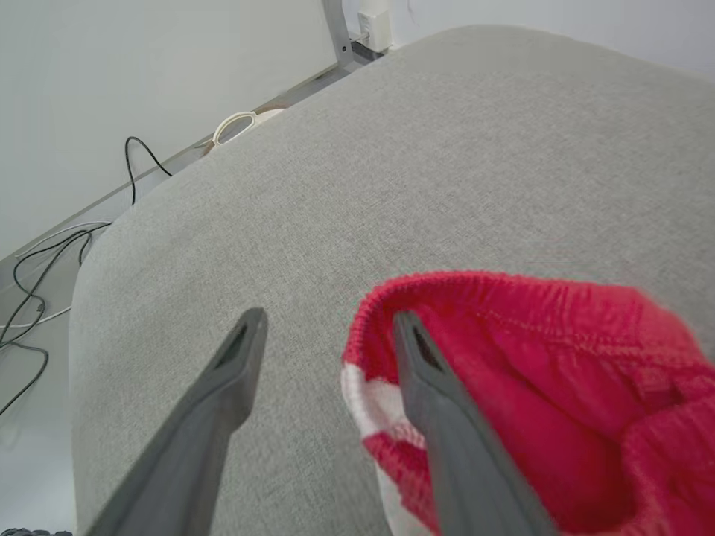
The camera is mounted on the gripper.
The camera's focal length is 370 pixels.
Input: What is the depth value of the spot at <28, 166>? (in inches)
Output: 25.3 in
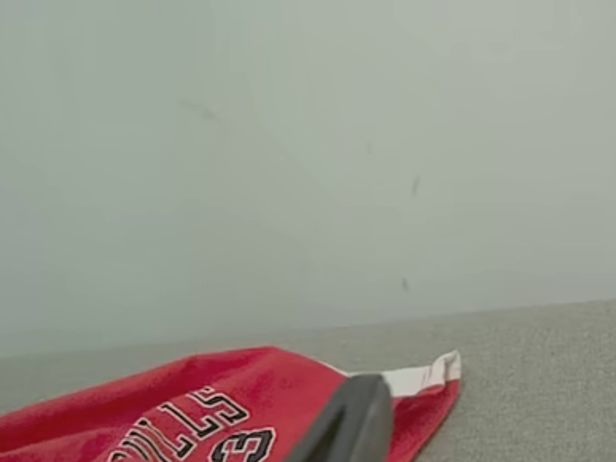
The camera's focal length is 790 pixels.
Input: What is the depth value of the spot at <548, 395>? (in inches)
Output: 13.2 in
